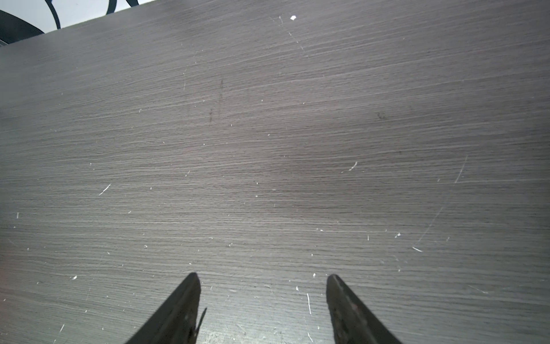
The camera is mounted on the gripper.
- I'm trying to tell which is farther from the camera, the spot at (341,155) or the spot at (158,165).
- The spot at (158,165).
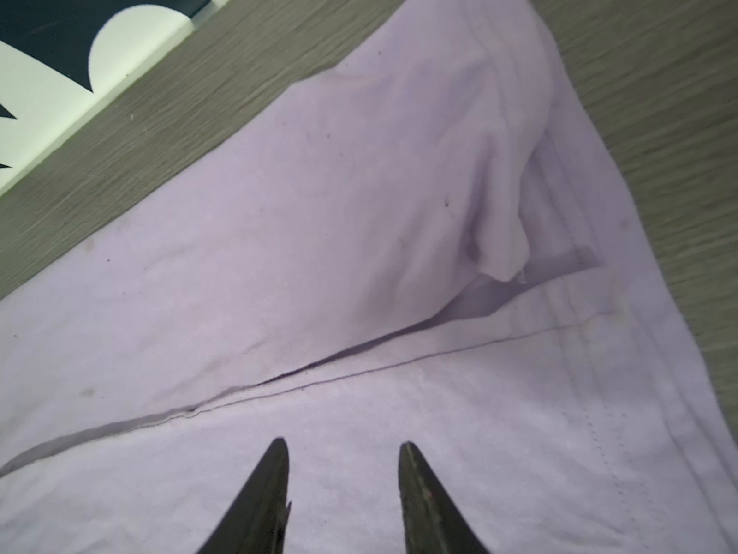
- I'm trying to tell which is farther from the camera, the spot at (90,268) or the spot at (463,413).
- The spot at (90,268).
